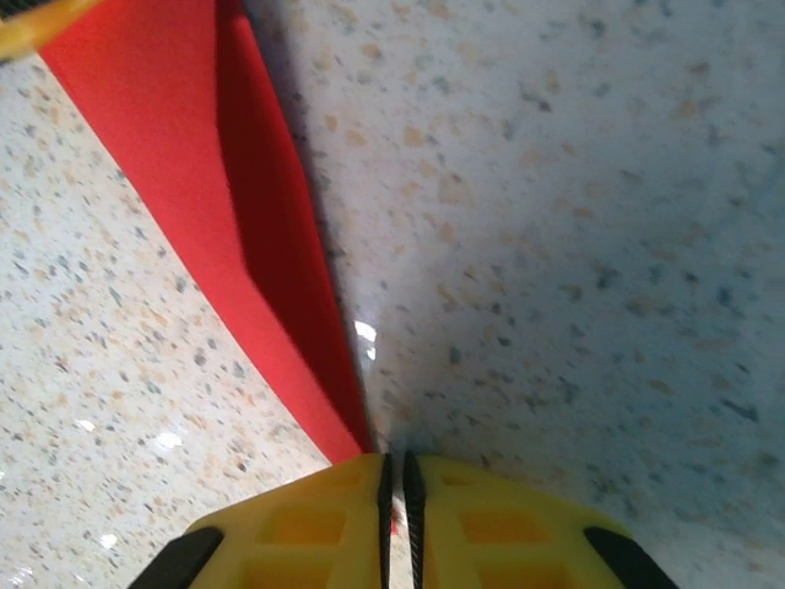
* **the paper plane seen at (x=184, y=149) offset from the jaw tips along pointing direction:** 1.8 cm
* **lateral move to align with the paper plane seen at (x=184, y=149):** left by 3.8 cm
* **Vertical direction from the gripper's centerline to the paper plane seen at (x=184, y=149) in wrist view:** up
